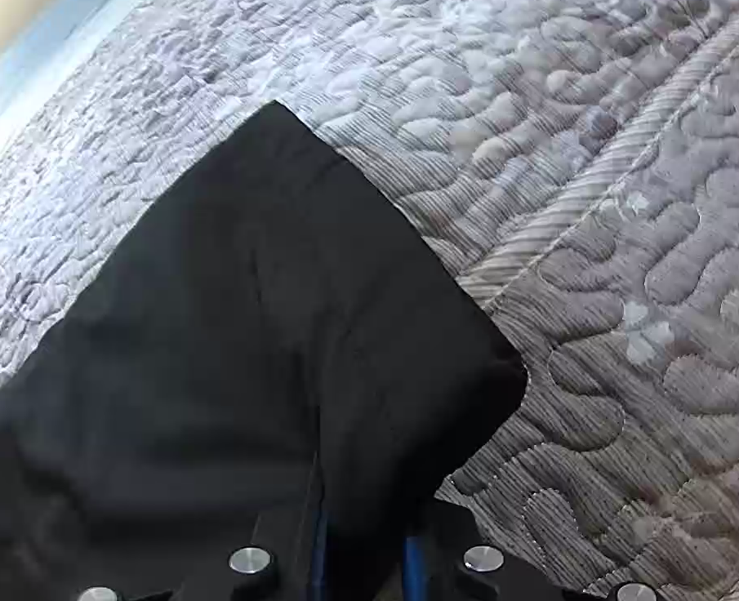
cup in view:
0.
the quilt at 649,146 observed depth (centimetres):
17.5
